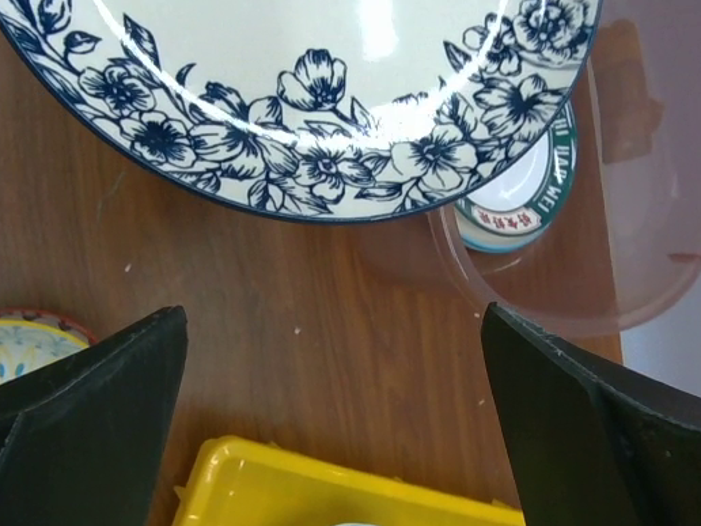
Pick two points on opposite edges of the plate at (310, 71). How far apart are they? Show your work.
Physical size ~ 17.9 cm
Edges: (33, 70), (579, 70)
Size in pixels = 579 - 33 = 546 px
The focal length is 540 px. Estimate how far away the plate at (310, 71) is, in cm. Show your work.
Distance from the camera = focal length * physical size / size in pixels = 540 * 17.9 / 546 = 17.7 cm
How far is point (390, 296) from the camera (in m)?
0.481
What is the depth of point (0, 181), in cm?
34.2
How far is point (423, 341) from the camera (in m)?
0.496
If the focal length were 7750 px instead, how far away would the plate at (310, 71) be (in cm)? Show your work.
Distance from the camera = focal length * physical size / size in pixels = 7750 * 17.9 / 546 = 254.1 cm
